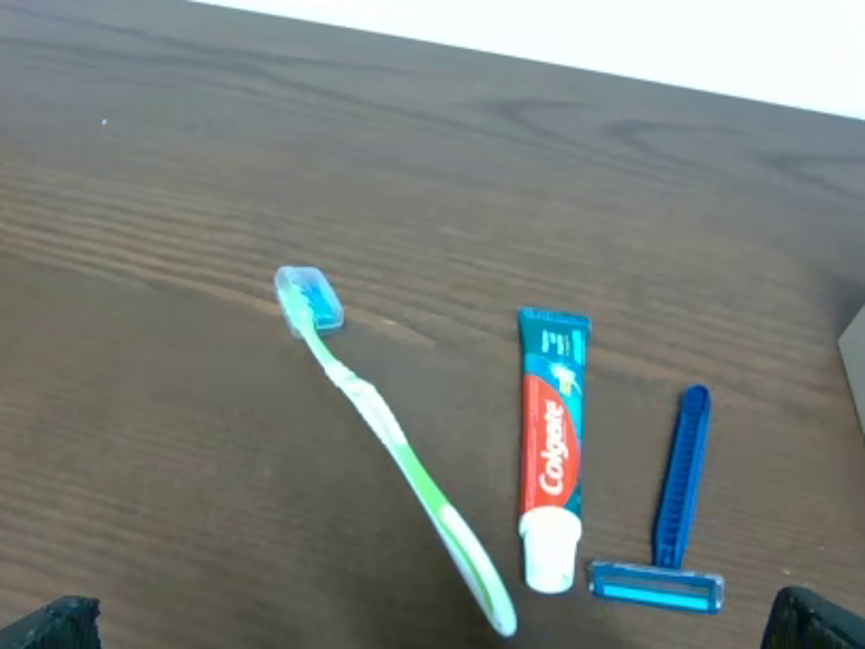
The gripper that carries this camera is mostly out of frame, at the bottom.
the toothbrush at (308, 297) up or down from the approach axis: Down.
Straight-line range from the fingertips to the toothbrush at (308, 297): 24 cm.
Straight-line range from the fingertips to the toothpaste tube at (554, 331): 24 cm.
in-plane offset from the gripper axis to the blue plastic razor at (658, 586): Right: 8 cm and down: 10 cm.
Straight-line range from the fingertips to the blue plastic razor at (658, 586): 17 cm.
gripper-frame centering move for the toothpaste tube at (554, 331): Right: 6 cm and down: 5 cm.
